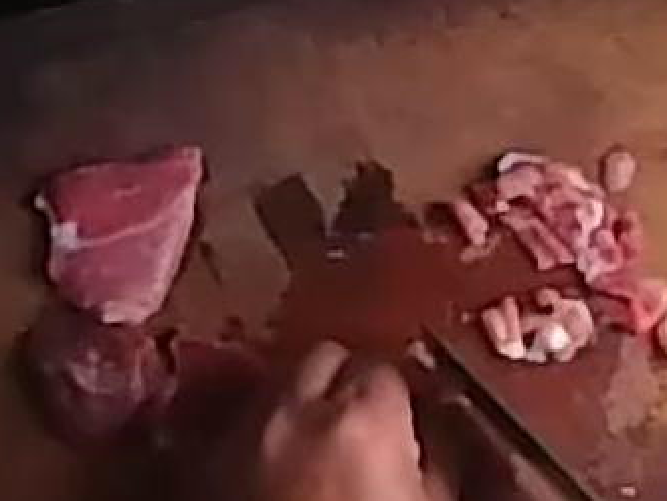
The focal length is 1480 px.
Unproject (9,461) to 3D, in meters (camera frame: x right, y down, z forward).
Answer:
(-0.122, 0.079, 0.555)

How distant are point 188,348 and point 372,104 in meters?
0.117

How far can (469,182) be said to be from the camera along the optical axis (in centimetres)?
56.7

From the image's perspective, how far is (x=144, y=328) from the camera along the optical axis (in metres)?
0.556

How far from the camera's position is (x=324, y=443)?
46.9 centimetres

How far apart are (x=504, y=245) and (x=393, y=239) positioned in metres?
0.043

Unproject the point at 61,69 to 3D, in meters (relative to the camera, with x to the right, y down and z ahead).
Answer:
(-0.103, -0.069, 0.568)

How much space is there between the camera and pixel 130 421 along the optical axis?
54.2 centimetres

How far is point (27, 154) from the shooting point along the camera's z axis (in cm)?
57.0

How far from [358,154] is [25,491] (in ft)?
0.588

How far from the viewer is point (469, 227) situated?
566 millimetres

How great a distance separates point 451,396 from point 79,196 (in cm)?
15.8

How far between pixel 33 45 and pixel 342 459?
211 mm

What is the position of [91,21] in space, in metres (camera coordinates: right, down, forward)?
(-0.092, -0.087, 0.568)

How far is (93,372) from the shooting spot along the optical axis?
539 mm

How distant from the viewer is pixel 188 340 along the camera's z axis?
55.8 centimetres

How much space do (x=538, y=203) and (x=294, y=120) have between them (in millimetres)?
98

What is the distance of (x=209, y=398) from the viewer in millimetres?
555
